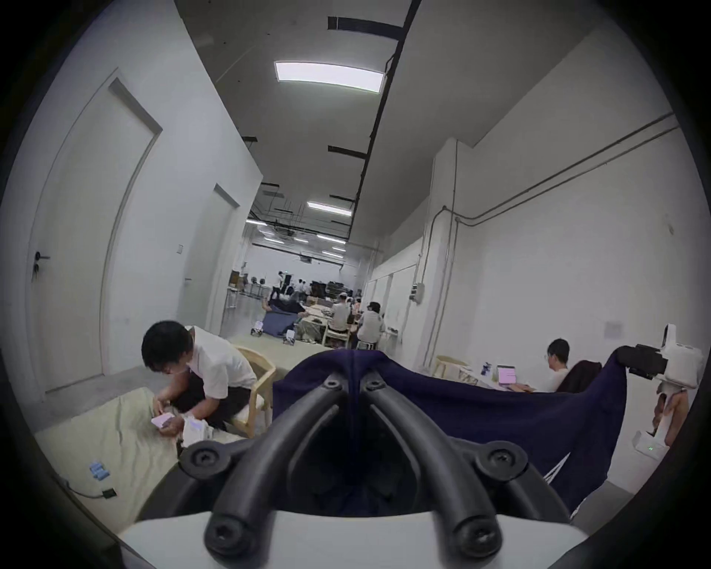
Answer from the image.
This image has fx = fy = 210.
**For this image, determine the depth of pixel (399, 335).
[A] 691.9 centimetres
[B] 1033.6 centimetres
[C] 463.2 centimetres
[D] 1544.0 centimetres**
[C] 463.2 centimetres

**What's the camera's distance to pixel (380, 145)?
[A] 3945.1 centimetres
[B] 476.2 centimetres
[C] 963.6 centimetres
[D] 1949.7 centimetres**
[B] 476.2 centimetres

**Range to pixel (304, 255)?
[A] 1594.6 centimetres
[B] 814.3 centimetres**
[B] 814.3 centimetres

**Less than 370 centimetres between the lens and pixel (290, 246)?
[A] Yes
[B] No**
[B] No

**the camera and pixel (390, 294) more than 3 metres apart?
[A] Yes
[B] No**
[A] Yes

